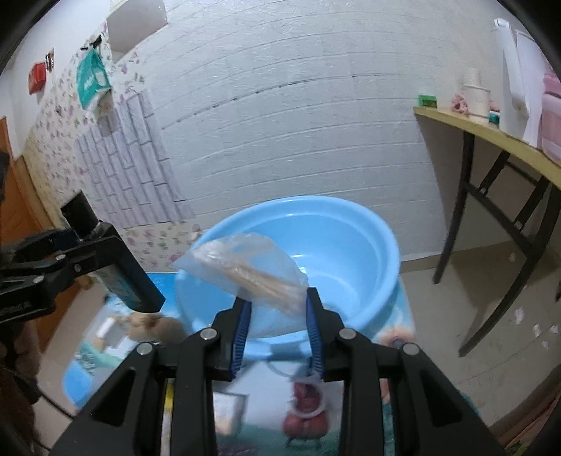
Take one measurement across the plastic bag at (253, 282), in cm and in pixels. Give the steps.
Real size ≈ 7.0 cm
Edge pixels: (209, 241), (304, 329)
Apparent size = sqrt((304 - 209)^2 + (329 - 241)^2) = 129 px
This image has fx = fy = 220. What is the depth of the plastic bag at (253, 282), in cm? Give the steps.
Distance from the camera = focal length * real size / apparent size = 220 * 7.0 / 129 = 11.9 cm
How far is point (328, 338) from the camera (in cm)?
7.5
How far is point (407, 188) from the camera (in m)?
0.66
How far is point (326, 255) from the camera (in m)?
0.32
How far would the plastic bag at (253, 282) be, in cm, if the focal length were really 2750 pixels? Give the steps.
Distance from the camera = focal length * real size / apparent size = 2750 * 7.0 / 129 = 149.2 cm
